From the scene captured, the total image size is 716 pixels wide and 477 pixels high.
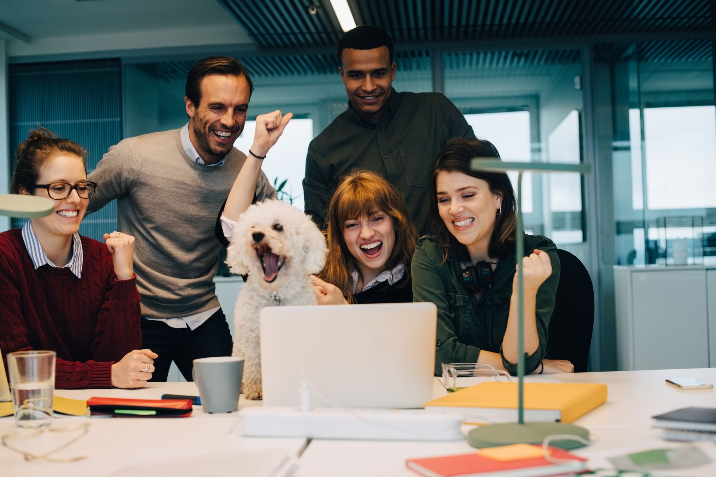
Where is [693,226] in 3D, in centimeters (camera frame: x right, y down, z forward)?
(253, -9, 458)

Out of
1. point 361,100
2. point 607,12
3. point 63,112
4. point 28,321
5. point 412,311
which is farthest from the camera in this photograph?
point 63,112

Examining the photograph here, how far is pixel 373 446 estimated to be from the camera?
1066 mm

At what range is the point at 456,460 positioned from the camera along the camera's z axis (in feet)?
3.07

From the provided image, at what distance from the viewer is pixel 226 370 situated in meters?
1.32

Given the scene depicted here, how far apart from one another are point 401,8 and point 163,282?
2.76 m

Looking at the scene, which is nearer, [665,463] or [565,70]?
[665,463]

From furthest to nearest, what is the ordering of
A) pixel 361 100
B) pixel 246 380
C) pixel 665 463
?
1. pixel 361 100
2. pixel 246 380
3. pixel 665 463

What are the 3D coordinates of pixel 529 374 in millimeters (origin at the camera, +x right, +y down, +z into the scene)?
(508, 403, 1797)

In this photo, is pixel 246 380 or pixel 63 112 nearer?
pixel 246 380

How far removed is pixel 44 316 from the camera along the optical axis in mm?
1838

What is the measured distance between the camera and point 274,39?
4781 millimetres

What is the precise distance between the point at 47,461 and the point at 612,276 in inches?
172

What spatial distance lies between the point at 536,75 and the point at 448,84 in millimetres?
698

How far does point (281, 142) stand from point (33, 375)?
389 cm

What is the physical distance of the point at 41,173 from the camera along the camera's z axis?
6.19 ft

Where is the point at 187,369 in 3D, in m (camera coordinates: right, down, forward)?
(-0.70, 0.54, 2.50)

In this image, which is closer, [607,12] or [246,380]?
[246,380]

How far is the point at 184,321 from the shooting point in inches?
97.4

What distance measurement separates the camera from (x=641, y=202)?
4641 mm

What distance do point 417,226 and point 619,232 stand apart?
263 centimetres

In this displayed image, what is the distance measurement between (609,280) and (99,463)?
4.32 metres

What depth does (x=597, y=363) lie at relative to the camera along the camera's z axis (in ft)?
15.1
